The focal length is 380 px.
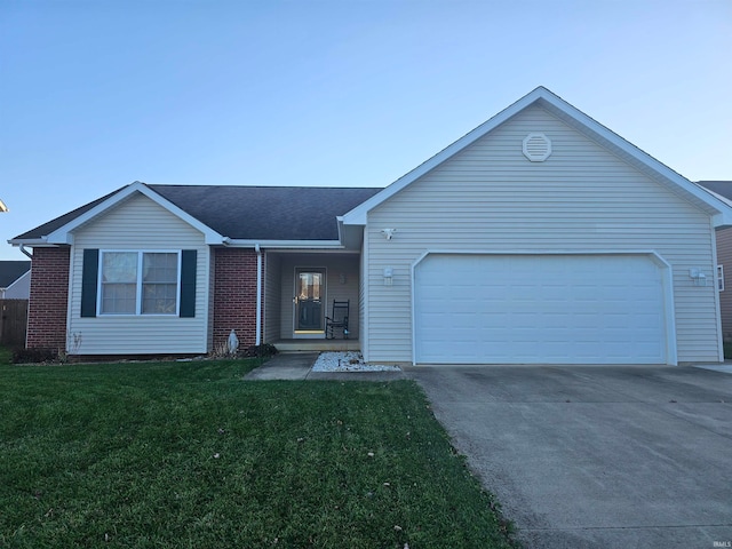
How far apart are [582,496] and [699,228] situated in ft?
28.1

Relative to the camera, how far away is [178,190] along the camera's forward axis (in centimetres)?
1335

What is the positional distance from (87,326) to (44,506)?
25.9 feet

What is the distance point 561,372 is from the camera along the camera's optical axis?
7.50 metres

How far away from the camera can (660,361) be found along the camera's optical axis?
8.20 meters

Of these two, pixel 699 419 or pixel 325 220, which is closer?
pixel 699 419

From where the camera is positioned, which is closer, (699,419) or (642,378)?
(699,419)

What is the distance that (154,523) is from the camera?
7.91ft

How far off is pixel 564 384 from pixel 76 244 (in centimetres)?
1114

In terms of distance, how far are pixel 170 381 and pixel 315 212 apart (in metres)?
7.04

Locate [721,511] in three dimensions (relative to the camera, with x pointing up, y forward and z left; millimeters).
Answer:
(-1667, 2637, -2495)

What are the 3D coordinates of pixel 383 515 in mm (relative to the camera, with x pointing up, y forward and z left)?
(-1608, 2506, -118)

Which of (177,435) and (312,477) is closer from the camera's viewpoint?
(312,477)

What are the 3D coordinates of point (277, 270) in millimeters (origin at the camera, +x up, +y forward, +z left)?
(128, 12016, 2838)

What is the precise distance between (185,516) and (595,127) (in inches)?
383

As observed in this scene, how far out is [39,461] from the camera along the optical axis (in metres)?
3.27

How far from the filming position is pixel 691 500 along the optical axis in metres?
2.79

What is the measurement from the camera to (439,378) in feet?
22.6

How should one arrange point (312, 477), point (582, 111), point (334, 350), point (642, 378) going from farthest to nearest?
point (334, 350)
point (582, 111)
point (642, 378)
point (312, 477)

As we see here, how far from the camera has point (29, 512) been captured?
2.54 metres

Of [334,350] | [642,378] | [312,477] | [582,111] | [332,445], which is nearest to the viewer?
[312,477]

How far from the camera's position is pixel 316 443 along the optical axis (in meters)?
3.70

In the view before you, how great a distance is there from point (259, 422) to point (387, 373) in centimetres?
344
